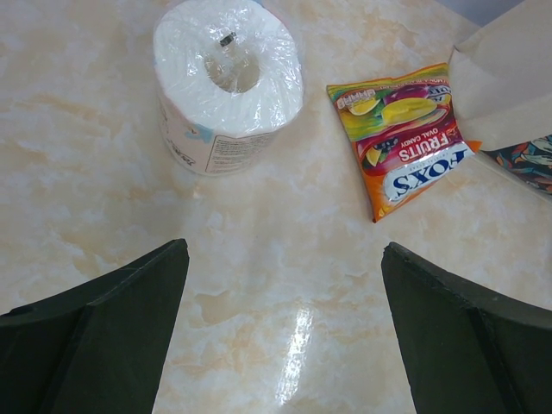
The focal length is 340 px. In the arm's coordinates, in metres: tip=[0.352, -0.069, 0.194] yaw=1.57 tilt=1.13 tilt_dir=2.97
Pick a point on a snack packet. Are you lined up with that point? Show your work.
Snack packet: pixel (399, 122)
Where the gripper would land if lowered vertically: (220, 269)
Error right in the image ≈ 0.165 m
Error up in the image ≈ 0.145 m
Image right, in the arm's axes = (cos(yaw), sin(yaw)) = (cos(1.57), sin(1.57)) = (0.001, 1.000)
Image up, in the arm's axes = (-sin(yaw), cos(yaw)) = (-1.000, 0.001)
Move = error right × image right + error up × image up = 0.165 × (0.001, 1.000) + 0.145 × (-1.000, 0.001) = (-0.145, 0.165) m
New position = tip + move = (0.352, -0.069) + (-0.145, 0.165) = (0.207, 0.096) m
Length of the move = √((-0.145)² + 0.165²) = 0.220 m
Lined up (within 0.02 m)? 0.220 ≥ 0.02, so no
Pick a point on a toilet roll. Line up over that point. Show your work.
Toilet roll: pixel (228, 66)
Where the gripper would land if lowered vertically: (220, 269)
Error right in the image ≈ -0.017 m (measured parallel to the ground, though from here the point appears right of the landing spot)
Error up in the image ≈ 0.130 m
Image right, in the arm's axes = (cos(yaw), sin(yaw)) = (cos(1.57), sin(1.57)) = (0.001, 1.000)
Image up, in the arm's axes = (-sin(yaw), cos(yaw)) = (-1.000, 0.001)
Move = error right × image right + error up × image up = -0.017 × (0.001, 1.000) + 0.130 × (-1.000, 0.001) = (-0.130, -0.017) m
New position = tip + move = (0.352, -0.069) + (-0.130, -0.017) = (0.222, -0.086) m
Length of the move = √((-0.130)² + (-0.017)²) = 0.131 m
Already lined up (within 0.02 m)? 0.131 ≥ 0.02, so no
